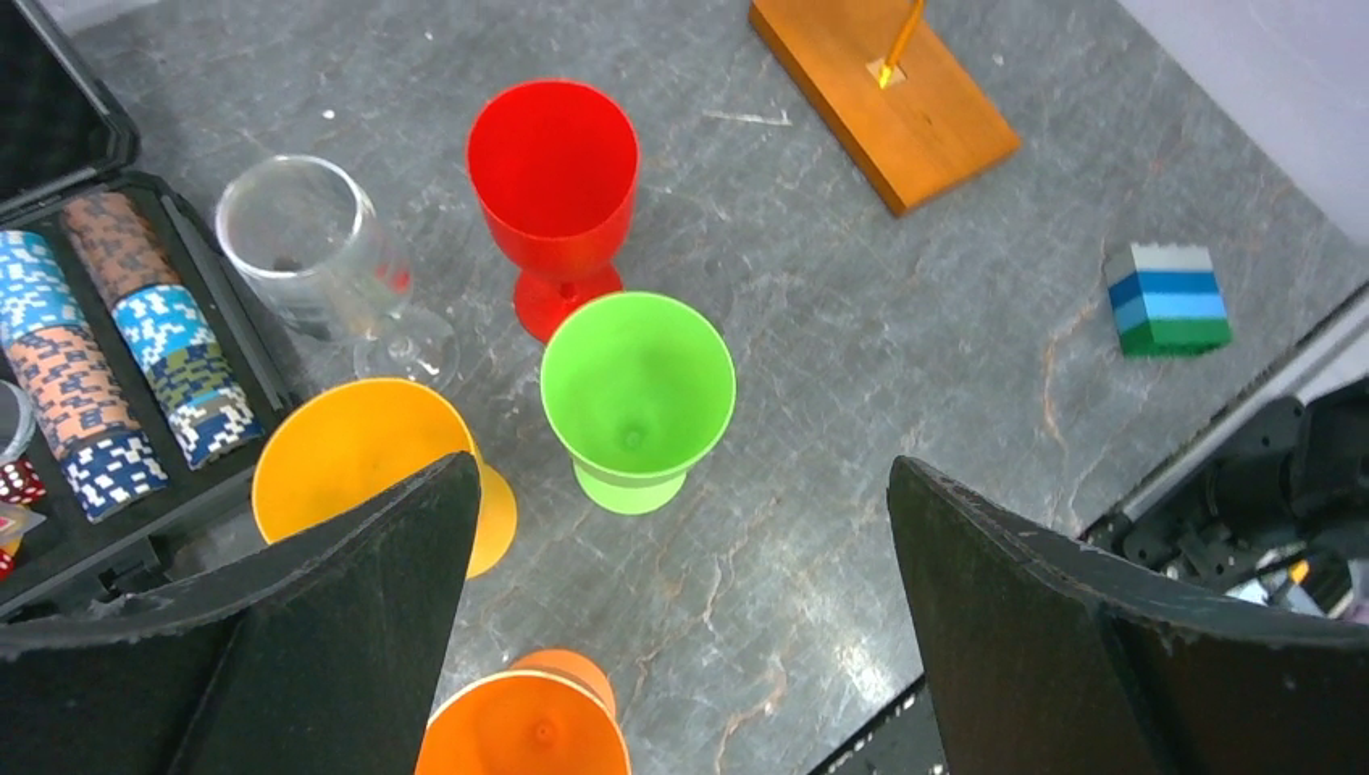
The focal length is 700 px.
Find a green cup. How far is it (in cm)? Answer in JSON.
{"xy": [640, 375], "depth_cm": 37.6}
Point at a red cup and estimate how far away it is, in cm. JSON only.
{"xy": [554, 138], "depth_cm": 36.4}
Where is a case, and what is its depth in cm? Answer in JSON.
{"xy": [68, 146], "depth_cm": 40.7}
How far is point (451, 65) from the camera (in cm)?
52.5
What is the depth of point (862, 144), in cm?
52.4
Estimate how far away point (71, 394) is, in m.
0.362
